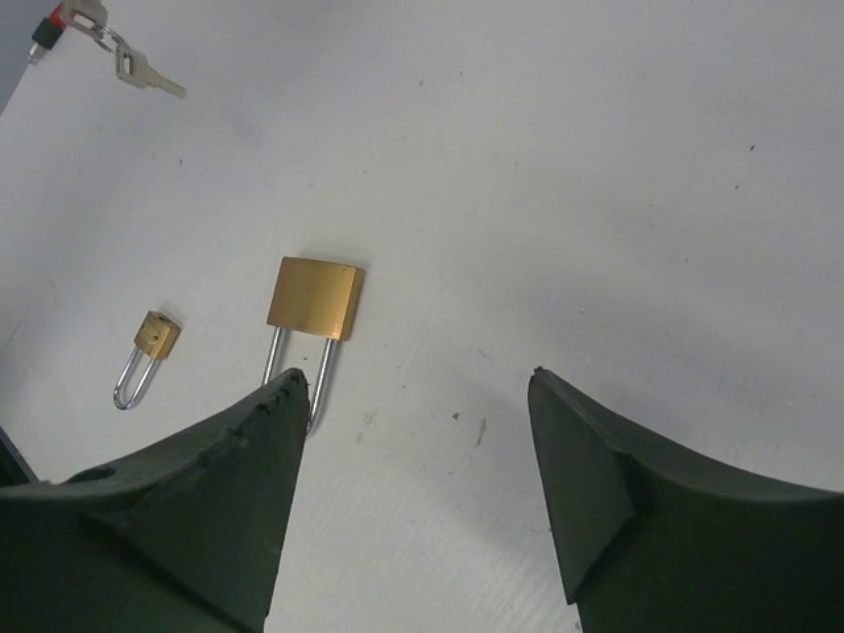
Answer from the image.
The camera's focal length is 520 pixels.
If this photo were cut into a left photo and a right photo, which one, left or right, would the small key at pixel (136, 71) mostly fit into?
left
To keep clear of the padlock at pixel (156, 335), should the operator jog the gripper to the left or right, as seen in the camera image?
right
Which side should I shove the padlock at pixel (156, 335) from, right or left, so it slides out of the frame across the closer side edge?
right
